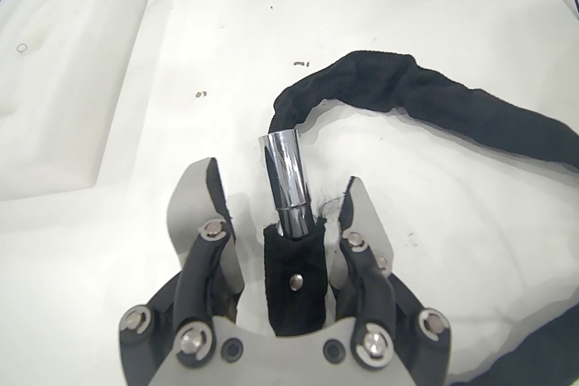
how wide the cylinder is, in mm?
Answer: 17 millimeters
Estimate the actual length of the cylinder. [mm]
Answer: 50 millimeters
